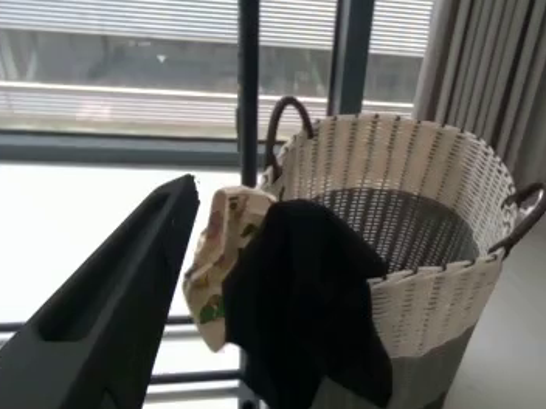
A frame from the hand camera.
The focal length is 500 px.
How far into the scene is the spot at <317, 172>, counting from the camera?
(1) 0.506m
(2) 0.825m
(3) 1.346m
2
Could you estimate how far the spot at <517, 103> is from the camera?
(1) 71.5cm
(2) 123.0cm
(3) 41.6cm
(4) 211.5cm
2
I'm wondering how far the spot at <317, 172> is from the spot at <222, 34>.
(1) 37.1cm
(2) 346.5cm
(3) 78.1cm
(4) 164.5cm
3
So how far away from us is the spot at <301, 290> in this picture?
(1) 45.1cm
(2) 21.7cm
1
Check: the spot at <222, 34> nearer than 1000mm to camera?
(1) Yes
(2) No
2
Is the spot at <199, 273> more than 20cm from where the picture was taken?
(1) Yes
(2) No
1
